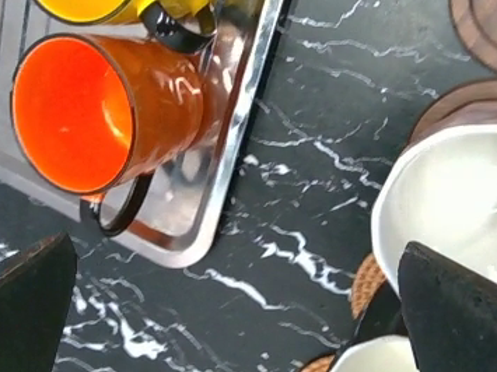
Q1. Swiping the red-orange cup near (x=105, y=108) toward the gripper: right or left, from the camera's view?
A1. right

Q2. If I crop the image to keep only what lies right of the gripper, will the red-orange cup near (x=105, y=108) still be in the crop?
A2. no

